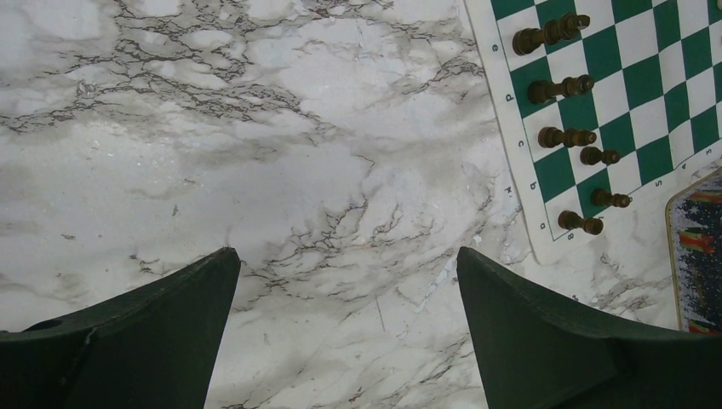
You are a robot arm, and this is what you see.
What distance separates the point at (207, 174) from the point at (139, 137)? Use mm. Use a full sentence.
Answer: The actual distance between the point at (207, 174) and the point at (139, 137) is close to 40 millimeters.
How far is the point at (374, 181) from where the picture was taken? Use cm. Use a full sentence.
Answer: From the lens, the point at (374, 181) is about 25.6 centimeters away.
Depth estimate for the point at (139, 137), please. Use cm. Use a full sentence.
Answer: Measured from the camera, the point at (139, 137) is 20.5 centimeters away.
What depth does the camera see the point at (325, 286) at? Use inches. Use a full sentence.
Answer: In camera coordinates, the point at (325, 286) has a depth of 10.2 inches.
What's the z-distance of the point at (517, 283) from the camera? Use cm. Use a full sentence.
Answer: The point at (517, 283) sits 10.3 centimeters from the camera.
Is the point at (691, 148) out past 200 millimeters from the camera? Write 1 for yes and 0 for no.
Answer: 1
